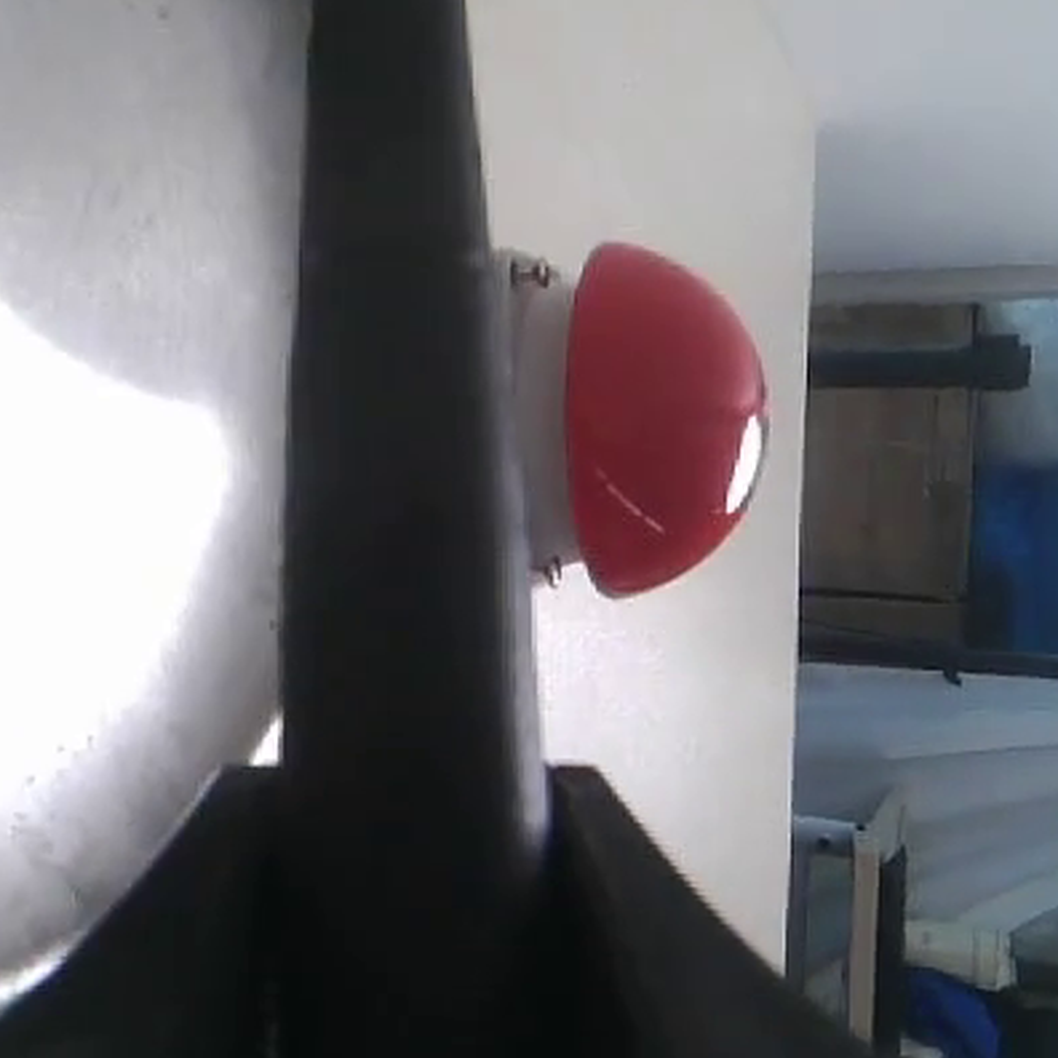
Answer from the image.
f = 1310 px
What's the real length of the red button, longest dimension? (in cm) No need to be exact.
8 centimeters
Please report the distance between the lens and the red button. (in cm) No need to be exact.
30 centimeters
